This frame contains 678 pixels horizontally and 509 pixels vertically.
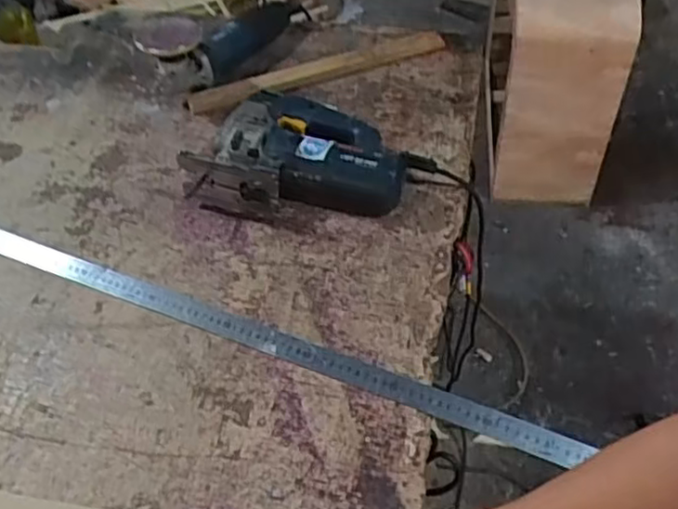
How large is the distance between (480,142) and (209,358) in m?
1.260

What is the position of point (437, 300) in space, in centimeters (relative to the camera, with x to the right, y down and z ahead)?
(10.7, 5.0, 74.4)

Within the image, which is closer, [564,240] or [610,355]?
[610,355]

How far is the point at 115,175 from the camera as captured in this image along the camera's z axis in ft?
2.940

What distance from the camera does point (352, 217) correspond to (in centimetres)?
82.5

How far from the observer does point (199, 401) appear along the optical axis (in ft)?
2.254

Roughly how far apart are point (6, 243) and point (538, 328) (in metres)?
1.128

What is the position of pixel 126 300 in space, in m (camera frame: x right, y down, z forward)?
(-0.238, 0.052, 0.771)

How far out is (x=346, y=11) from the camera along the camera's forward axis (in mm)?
2510

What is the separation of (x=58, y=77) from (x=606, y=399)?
1.189 metres

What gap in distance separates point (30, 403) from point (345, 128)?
482 millimetres

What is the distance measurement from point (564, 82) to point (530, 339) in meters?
0.564

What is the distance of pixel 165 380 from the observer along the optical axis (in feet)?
2.312

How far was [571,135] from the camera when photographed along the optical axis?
1563 millimetres

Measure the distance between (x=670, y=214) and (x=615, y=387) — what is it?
49.3 centimetres

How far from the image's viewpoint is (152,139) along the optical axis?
0.931 metres

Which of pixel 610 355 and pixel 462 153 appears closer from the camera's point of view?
pixel 462 153

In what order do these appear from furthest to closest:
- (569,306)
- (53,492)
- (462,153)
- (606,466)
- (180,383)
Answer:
(569,306), (462,153), (180,383), (53,492), (606,466)

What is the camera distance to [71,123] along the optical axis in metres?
0.970

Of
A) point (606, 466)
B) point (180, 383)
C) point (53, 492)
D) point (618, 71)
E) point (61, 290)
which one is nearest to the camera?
point (606, 466)

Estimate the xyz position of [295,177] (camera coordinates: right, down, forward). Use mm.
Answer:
(-51, -91, 816)

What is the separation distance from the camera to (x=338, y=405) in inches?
26.50

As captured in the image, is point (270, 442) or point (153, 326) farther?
point (153, 326)
